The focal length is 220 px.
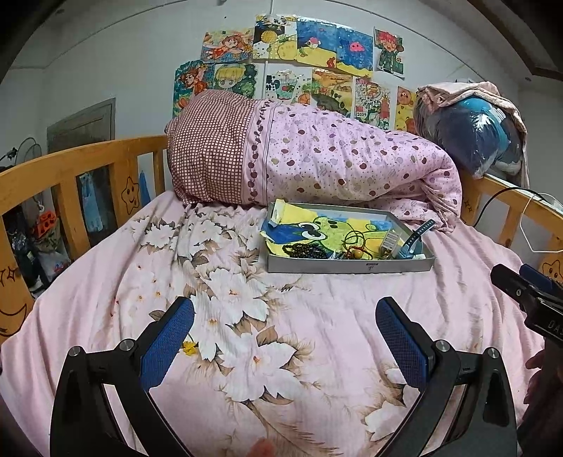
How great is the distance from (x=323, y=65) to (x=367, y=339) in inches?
53.38

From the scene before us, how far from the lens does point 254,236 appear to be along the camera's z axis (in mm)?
463

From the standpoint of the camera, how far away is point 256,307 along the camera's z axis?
279mm

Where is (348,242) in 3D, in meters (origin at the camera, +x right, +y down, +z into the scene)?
(0.145, 0.012, 0.465)

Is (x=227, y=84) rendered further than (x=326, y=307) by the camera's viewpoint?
Yes

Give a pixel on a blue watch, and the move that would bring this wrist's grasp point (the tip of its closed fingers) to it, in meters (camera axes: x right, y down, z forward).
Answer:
(411, 240), offset (0.251, -0.027, 0.237)

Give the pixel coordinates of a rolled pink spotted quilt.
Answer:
(316, 161)

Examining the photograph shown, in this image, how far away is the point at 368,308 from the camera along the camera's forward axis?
28.8 centimetres

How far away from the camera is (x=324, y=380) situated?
182 mm

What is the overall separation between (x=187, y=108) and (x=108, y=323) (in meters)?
0.678

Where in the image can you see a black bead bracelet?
(304, 249)

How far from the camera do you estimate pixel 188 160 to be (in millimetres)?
529

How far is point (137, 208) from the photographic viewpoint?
1.686 feet

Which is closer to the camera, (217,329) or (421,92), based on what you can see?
(217,329)

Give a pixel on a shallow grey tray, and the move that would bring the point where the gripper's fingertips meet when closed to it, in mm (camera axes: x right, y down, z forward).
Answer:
[348,264], offset (112, 13, 223)

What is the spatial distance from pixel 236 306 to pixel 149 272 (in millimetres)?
161

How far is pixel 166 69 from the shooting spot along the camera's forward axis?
33.99 inches

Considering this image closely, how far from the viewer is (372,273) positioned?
369 mm

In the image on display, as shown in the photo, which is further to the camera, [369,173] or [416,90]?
[416,90]

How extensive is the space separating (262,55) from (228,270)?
1227 mm

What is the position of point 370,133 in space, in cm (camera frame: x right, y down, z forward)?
(27.4, -32.3, 57.9)
